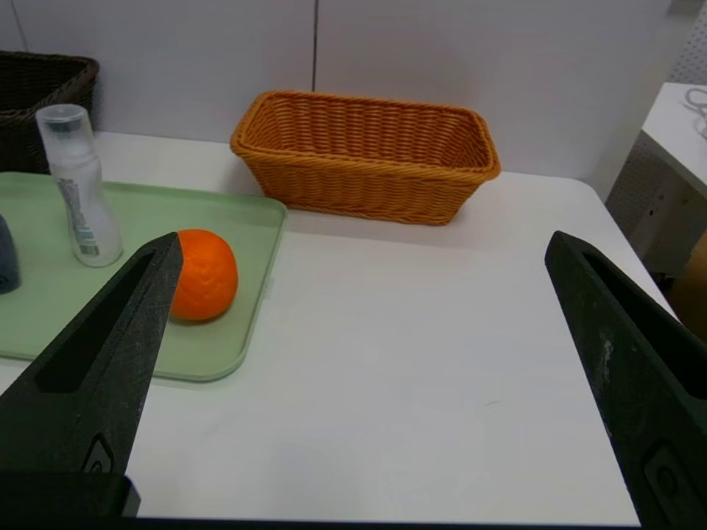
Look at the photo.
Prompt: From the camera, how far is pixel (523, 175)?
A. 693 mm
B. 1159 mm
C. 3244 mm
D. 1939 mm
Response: A

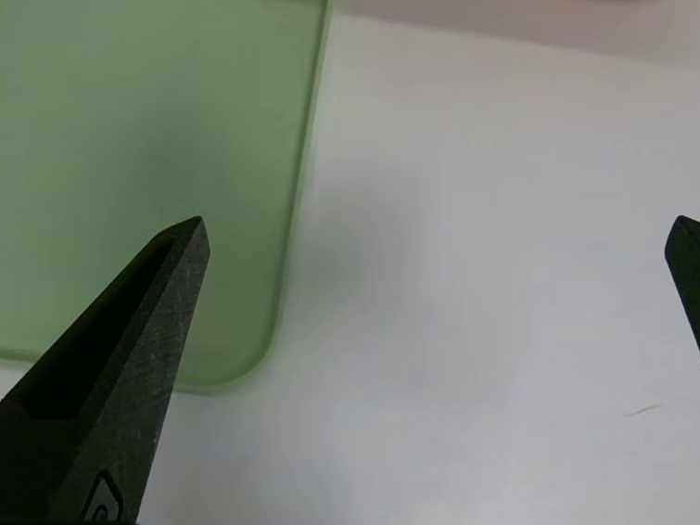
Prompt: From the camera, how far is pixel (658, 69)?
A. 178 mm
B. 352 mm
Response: B

